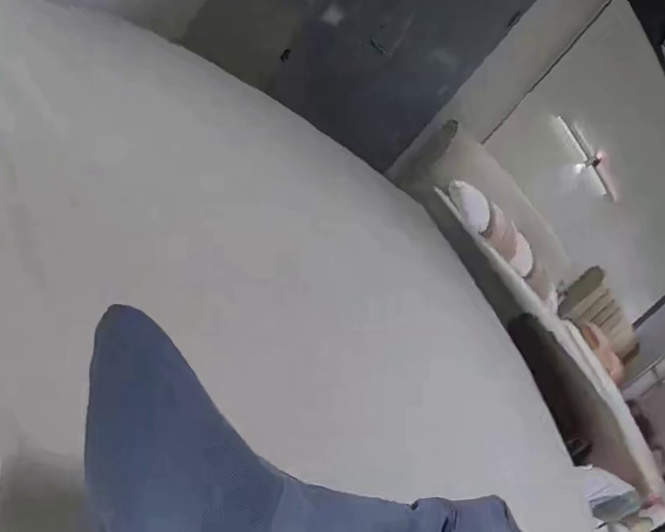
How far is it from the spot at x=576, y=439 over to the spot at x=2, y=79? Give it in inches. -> Straight line: 79.8 in.
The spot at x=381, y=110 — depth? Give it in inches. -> About 121.3 in.
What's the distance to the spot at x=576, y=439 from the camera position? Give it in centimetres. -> Roughly 164.9 cm from the viewpoint.
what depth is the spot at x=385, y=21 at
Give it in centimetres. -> 271.0 cm or so.
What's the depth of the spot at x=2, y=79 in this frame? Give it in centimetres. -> Around 39.1 cm.
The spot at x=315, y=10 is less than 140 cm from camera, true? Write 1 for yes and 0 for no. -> 0
